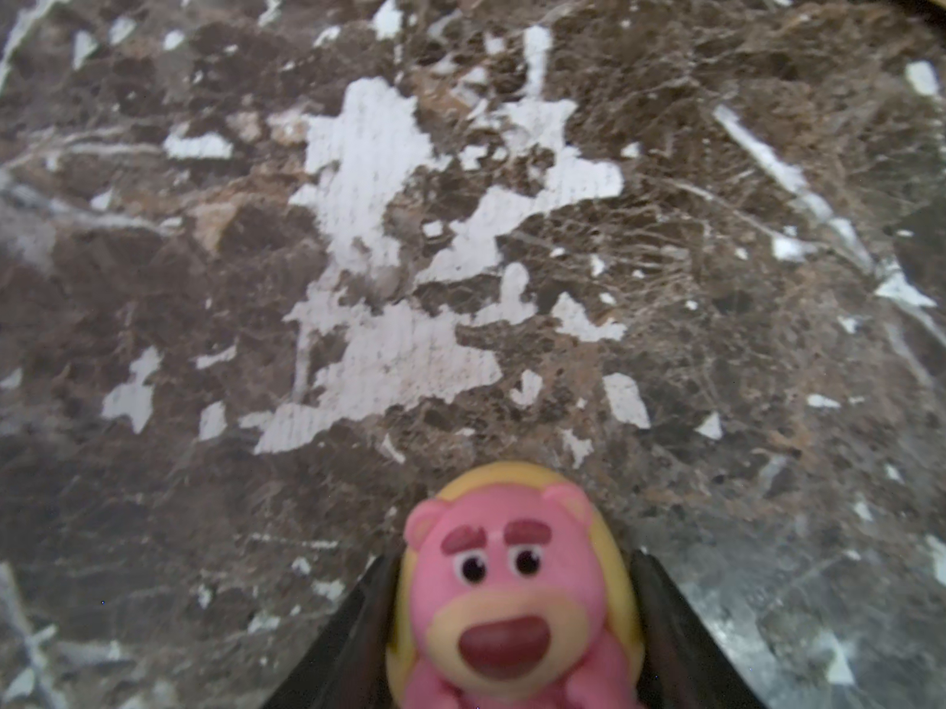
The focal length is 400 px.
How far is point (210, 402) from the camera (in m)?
0.11
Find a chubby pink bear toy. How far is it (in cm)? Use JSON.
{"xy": [517, 643], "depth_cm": 6.2}
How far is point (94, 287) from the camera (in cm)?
11.3
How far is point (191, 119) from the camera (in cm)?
11.9
